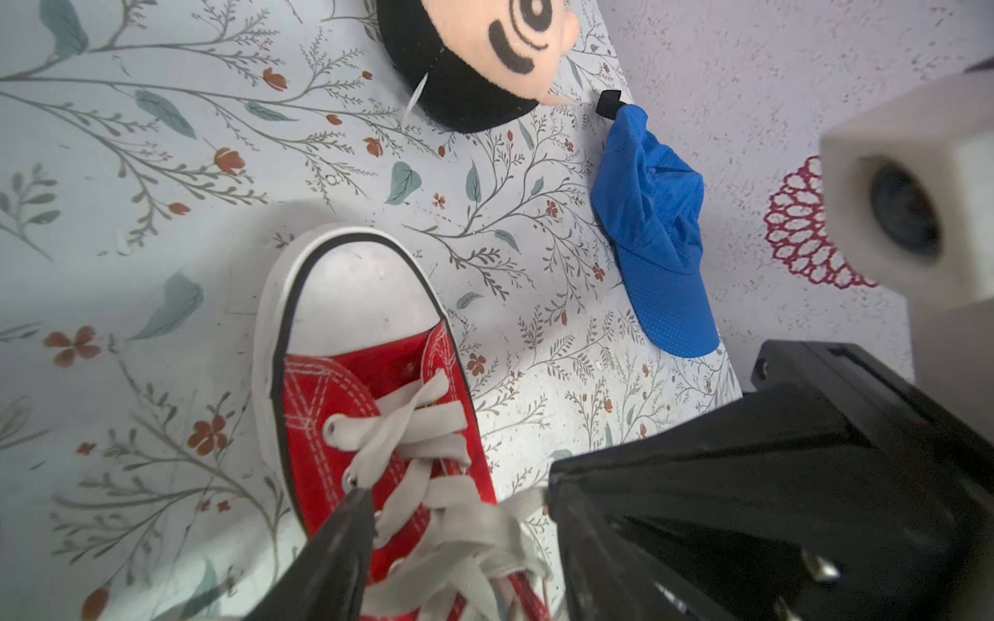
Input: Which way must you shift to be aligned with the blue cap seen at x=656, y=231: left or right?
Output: right
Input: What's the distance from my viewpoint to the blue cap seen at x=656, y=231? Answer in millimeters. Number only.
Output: 345
